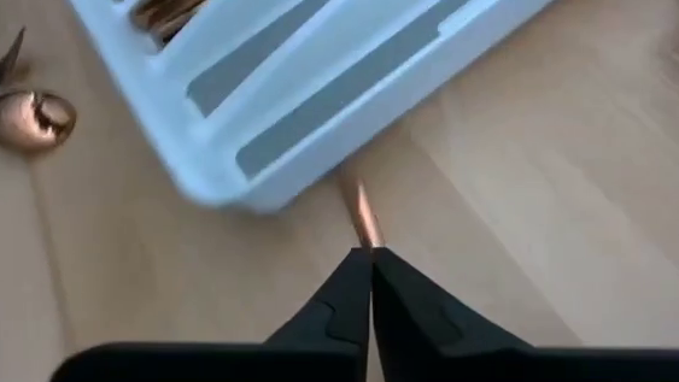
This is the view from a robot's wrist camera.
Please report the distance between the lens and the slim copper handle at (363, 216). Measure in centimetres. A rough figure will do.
~18 cm
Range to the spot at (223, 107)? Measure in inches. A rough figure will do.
~8 in
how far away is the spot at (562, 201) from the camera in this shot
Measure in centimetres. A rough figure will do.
~16 cm
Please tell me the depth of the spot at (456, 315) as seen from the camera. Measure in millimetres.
~67 mm
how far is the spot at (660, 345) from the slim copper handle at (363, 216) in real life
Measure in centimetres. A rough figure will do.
~12 cm
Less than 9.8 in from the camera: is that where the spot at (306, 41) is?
Yes
